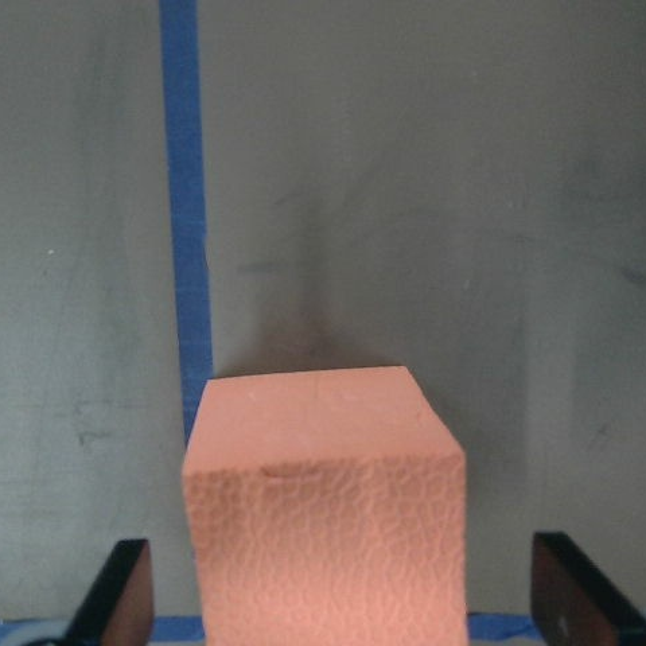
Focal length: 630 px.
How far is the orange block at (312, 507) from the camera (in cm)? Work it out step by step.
Real span ≈ 5.8 cm
Endpoints: (186, 508), (463, 506)
Span in pixels = sqrt((463 - 186)^2 + (508 - 506)^2) = 277 px
Depth = focal length * real span / span in pixels = 630 * 5.8 / 277 = 13.2 cm
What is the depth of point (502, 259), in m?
0.183
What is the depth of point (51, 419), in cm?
19.2
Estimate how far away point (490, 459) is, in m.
0.198
